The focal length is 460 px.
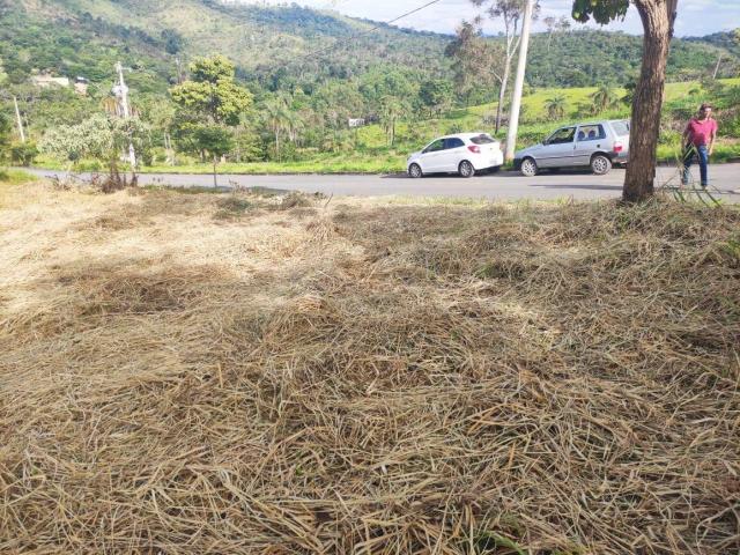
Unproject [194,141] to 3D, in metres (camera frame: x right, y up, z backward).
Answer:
(-5.25, 4.07, -13.88)

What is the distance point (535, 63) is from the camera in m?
67.2

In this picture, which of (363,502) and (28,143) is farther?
(28,143)

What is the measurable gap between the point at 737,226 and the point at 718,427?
7.76 feet

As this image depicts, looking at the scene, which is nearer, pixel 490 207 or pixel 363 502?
pixel 363 502

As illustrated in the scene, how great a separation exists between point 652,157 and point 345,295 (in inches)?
128

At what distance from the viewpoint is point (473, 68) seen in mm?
34625

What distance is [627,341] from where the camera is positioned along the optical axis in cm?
243

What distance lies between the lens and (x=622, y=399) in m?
2.01

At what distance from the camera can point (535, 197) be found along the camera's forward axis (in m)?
9.25

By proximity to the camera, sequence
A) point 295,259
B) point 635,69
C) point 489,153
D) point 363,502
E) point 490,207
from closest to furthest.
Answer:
1. point 363,502
2. point 295,259
3. point 490,207
4. point 489,153
5. point 635,69

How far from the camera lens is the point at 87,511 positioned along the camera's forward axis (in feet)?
5.28

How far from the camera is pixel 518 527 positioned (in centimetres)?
143

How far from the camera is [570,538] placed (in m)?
1.41

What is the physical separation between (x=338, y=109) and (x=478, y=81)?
25365 mm

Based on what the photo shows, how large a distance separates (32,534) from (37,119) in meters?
71.9

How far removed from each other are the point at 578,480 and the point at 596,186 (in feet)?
32.5

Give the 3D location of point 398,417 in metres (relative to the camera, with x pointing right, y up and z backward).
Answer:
(0.12, -0.60, -1.96)

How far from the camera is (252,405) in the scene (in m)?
2.15

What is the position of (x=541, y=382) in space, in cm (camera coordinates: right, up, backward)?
(78, -48, -211)

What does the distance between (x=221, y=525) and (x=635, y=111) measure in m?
4.74

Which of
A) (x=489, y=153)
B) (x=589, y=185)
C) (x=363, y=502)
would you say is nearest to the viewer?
(x=363, y=502)

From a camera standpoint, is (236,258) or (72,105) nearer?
(236,258)
